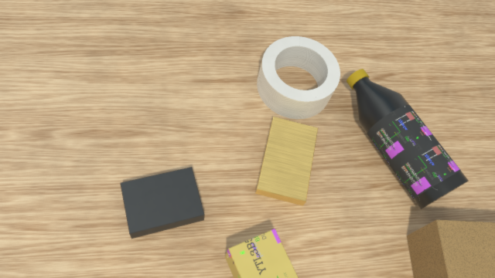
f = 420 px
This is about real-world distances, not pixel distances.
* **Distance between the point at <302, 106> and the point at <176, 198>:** 20.9 cm
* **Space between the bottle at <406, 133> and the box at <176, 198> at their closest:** 24.0 cm
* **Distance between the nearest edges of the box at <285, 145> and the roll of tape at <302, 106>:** 1.4 cm
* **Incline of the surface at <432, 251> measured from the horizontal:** 90°
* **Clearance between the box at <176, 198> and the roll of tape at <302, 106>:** 15.0 cm
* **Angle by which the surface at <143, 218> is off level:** 0°
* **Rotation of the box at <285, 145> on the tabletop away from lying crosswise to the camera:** 77°
